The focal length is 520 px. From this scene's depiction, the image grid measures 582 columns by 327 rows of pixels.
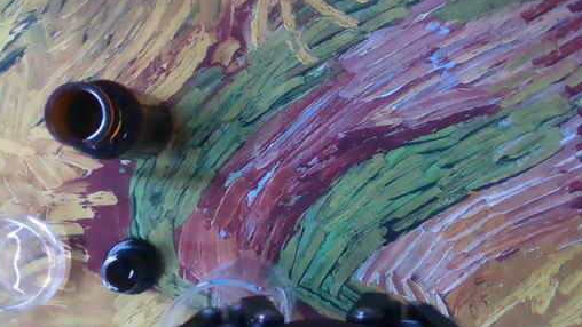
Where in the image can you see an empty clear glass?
(12, 272)

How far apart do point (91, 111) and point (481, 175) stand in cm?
29.8

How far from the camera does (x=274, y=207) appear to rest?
0.429 metres

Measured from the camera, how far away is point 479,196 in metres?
0.417

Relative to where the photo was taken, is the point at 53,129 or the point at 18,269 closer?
the point at 53,129

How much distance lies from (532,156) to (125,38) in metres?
0.349

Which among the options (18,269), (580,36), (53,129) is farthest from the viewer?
(18,269)

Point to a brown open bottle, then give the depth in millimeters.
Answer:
(89,118), 348 millimeters

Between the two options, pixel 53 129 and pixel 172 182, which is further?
pixel 172 182

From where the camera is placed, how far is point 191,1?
0.435 metres

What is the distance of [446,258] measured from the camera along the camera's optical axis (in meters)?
0.419

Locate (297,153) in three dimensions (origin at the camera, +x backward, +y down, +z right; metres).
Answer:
(-0.428, -0.008, 0.005)

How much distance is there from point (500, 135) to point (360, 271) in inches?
6.32

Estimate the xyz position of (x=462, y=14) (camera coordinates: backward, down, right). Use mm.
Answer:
(-419, -123, 141)

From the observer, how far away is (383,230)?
0.423m

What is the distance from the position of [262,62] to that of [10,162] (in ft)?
0.734

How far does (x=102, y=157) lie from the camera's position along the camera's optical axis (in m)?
0.372

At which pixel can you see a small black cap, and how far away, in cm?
(132, 266), 41.9 cm

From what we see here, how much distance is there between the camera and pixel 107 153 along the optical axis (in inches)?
14.52

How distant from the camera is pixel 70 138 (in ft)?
1.130
